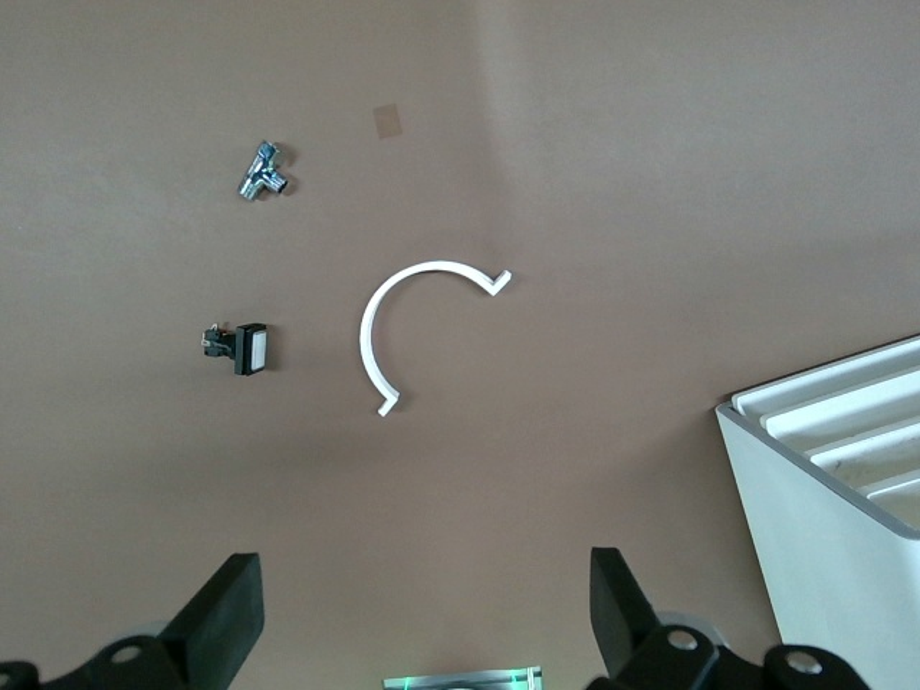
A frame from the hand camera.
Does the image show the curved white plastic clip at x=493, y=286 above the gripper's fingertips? Yes
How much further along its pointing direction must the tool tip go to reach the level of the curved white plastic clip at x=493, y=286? Approximately 41.6 centimeters
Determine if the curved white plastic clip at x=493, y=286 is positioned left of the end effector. No
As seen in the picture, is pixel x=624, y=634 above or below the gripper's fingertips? Below
